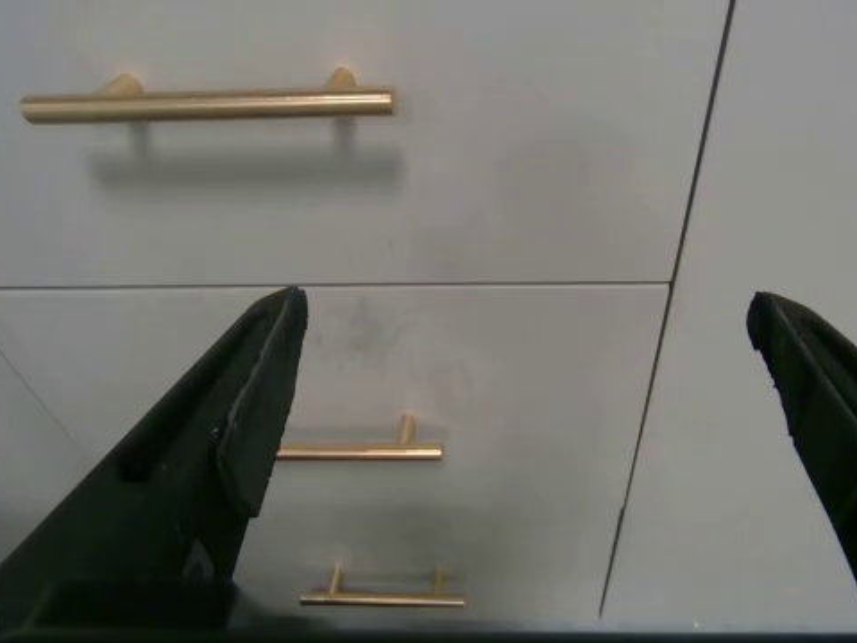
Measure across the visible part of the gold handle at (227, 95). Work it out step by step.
Real span: about 13.9 cm
Edge pixels: (22, 100), (394, 91)
Span in the image = sqrt((394 - 22)^2 + (100 - 91)^2) = 372 px
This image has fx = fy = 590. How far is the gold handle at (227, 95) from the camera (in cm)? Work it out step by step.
Depth = focal length * real span / span in the image = 590 * 13.9 / 372 = 22.0 cm
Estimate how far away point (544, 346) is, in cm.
35.0
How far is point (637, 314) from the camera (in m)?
0.332
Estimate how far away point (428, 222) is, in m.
0.287
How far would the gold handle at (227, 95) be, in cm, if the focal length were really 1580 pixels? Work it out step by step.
Depth = focal length * real span / span in the image = 1580 * 13.9 / 372 = 59.0 cm
